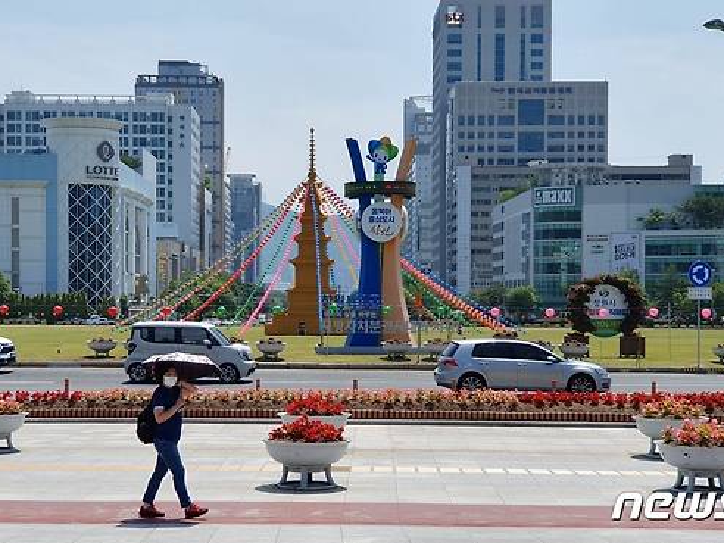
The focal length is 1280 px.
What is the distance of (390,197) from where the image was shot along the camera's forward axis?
5836 cm

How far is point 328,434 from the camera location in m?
16.7

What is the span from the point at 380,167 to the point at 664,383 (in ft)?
74.7

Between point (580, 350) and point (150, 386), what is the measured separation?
20031mm

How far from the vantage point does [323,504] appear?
51.0 ft

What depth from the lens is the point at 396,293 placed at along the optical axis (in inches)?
2315

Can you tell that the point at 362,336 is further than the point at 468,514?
Yes

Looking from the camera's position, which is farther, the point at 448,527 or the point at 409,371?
the point at 409,371

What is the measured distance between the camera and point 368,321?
56432 mm

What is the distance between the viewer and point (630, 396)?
27.4m

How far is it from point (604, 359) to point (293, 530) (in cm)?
3953

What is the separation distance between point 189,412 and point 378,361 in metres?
24.8

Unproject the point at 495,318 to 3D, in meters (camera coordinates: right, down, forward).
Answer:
(6.97, 2.46, 67.14)

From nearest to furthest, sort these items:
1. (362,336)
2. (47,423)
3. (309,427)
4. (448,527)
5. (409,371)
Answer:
(448,527), (309,427), (47,423), (409,371), (362,336)

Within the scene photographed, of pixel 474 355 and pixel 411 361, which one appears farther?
pixel 411 361

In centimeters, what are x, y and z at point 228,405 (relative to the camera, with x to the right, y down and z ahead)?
(-274, 275, 2625)

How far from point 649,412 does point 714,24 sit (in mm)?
29416

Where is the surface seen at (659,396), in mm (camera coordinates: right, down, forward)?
(5447, 2287, 23536)

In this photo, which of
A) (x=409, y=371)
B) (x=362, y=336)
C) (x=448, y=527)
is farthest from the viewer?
(x=362, y=336)

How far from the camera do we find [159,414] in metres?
14.4

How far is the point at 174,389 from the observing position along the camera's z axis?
14490mm

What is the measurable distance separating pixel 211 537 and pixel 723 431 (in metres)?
7.05

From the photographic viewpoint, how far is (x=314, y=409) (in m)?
20.6
